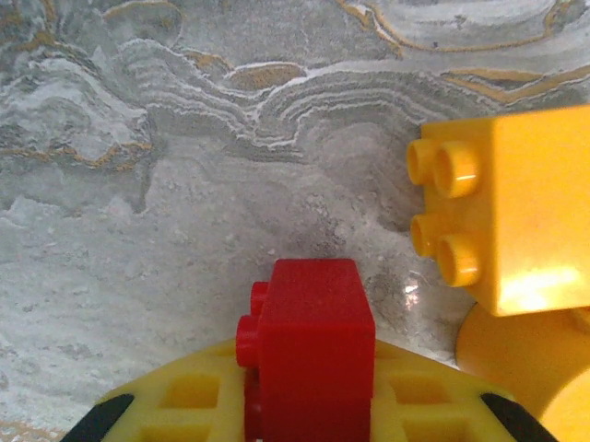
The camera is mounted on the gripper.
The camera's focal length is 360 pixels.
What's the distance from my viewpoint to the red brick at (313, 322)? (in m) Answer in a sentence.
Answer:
From the viewpoint of this photo, the red brick at (313, 322) is 0.060 m away.
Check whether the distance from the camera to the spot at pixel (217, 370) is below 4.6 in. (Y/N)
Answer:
Y
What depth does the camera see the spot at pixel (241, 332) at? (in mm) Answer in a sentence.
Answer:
The camera sees the spot at pixel (241, 332) at a depth of 66 mm.
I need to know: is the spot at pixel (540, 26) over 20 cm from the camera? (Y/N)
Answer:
N
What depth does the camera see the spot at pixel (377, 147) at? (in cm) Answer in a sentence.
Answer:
Along the camera's viewing axis, the spot at pixel (377, 147) is 8.2 cm out.
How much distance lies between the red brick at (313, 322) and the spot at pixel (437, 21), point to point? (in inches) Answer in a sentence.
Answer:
The real-world distance between the red brick at (313, 322) and the spot at pixel (437, 21) is approximately 2.6 in.
